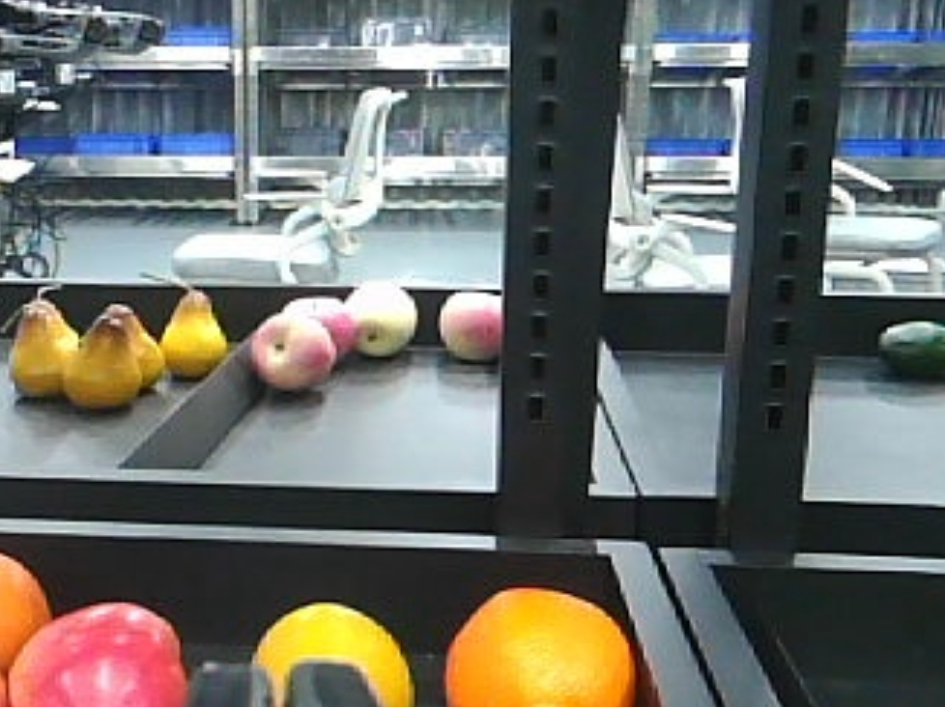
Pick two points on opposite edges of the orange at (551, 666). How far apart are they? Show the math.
Physical size ≈ 9.2 cm
Endpoints: (447, 693), (630, 647)
Size in pixels = √((630 - 447)² + (693 - 647)²) = 189 px
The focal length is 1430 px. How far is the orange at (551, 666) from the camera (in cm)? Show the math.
Depth = focal length × physical size / size in pixels = 1430 × 9.2 / 189 = 69.6 cm
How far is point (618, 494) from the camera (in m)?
0.925
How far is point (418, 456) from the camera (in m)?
1.220
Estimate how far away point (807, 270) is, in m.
0.792
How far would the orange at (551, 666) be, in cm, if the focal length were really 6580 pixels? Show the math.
Depth = focal length × physical size / size in pixels = 6580 × 9.2 / 189 = 320.3 cm
